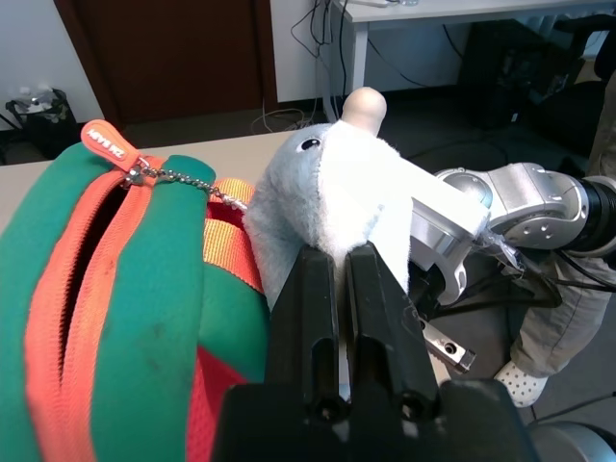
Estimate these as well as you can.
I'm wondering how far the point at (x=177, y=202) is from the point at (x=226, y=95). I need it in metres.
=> 2.231 metres
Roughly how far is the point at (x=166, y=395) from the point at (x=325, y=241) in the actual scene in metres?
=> 0.064 metres
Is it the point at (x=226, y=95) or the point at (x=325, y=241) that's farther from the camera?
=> the point at (x=226, y=95)
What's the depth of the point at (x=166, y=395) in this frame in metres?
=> 0.110 metres
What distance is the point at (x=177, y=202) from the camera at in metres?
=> 0.144 metres
